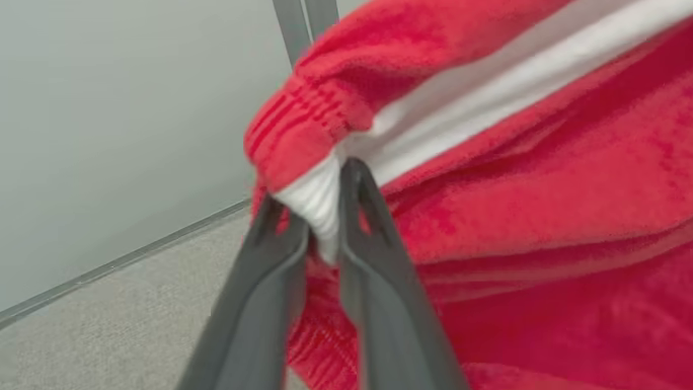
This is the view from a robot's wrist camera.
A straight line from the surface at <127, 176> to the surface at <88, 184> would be 4.8 cm long.
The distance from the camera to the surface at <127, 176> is 62.4 cm.
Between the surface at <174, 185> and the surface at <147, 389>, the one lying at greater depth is the surface at <174, 185>.
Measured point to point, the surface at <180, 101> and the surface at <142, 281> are 27.5 cm apart.
